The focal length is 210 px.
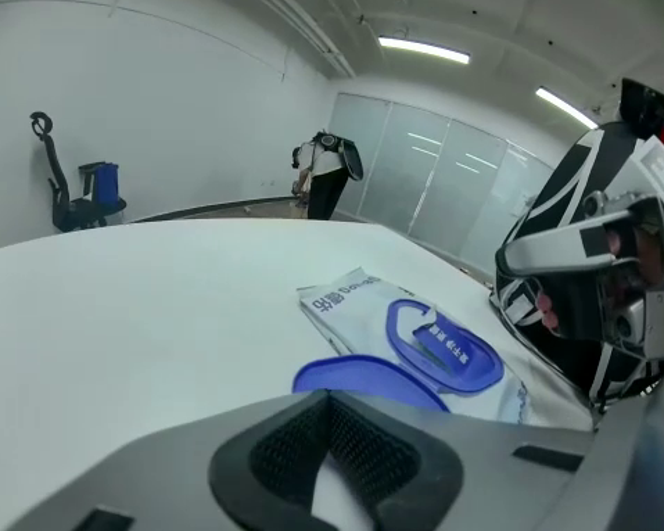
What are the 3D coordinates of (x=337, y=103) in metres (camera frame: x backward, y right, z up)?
(-3.649, 0.122, 3.210)

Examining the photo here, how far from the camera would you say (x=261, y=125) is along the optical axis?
8.745ft

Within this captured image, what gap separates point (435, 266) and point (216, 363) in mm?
436

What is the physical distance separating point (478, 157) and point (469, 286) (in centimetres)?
400.9

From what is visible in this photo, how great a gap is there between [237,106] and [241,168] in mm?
832

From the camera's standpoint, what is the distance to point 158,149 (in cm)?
158.4

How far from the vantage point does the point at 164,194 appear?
1.841 metres

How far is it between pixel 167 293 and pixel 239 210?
2.989 m

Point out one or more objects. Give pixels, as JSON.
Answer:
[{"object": "lid", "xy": [370, 377]}]

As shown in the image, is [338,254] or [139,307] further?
[338,254]

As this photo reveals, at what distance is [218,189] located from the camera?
8.193 feet

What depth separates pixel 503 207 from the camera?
3090 millimetres

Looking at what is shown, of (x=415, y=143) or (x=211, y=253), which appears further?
(x=415, y=143)

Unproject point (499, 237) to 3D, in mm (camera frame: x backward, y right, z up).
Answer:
(-3233, 3027, 577)

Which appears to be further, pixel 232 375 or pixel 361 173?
pixel 361 173

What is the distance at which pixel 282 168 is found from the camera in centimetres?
348.7

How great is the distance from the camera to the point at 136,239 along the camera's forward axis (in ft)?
0.722

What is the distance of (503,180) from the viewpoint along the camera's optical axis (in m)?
2.984
